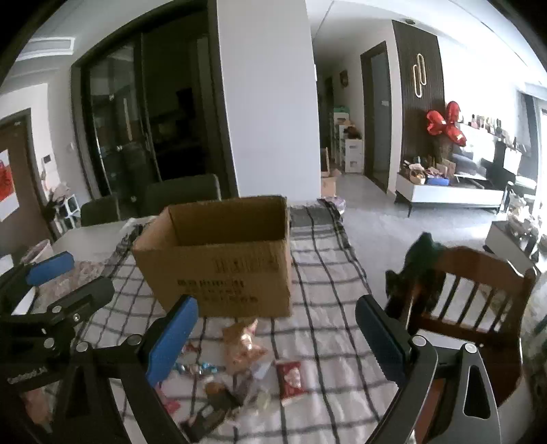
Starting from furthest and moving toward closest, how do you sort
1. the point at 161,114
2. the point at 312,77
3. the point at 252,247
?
1. the point at 161,114
2. the point at 312,77
3. the point at 252,247

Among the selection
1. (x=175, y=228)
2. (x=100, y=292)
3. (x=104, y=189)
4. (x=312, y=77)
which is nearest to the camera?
(x=100, y=292)

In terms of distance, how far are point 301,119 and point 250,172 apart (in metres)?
0.506

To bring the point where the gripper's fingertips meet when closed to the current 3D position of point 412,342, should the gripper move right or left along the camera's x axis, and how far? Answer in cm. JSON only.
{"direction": "right", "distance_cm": 5.3}

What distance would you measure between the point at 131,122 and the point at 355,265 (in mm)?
1906

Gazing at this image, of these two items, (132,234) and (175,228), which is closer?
(175,228)

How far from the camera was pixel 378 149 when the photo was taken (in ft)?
9.000

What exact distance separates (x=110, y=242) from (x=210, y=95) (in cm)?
121.1

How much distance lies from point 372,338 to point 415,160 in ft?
8.327

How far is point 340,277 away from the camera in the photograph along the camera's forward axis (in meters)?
0.386

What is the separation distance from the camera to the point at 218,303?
30.4cm

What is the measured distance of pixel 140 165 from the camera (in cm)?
147.4

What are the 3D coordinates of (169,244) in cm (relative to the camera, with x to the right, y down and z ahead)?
(-21.0, 1.8, 37.2)

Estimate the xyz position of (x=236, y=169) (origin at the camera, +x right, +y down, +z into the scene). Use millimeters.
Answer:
(-284, -461, 1404)

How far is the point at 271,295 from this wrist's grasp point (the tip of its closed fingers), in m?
0.167

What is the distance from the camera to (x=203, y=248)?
24.5 cm

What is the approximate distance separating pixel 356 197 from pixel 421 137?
3.800 feet

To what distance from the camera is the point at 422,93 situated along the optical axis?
5.014 ft

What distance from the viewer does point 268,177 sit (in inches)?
56.68

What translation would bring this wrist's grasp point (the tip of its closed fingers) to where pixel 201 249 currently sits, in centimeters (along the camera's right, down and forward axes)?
(-9.3, -2.0, 11.7)

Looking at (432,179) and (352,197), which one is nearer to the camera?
(432,179)

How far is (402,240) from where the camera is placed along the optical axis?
165.1 centimetres

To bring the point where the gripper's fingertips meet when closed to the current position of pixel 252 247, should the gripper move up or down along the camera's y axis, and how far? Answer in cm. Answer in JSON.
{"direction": "up", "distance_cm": 2.3}

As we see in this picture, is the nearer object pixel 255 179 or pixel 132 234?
pixel 132 234

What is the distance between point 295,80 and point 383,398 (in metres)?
1.498

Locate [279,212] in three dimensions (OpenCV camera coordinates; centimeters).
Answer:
(0.4, -4.0, 37.5)

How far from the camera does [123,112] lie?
1200 mm
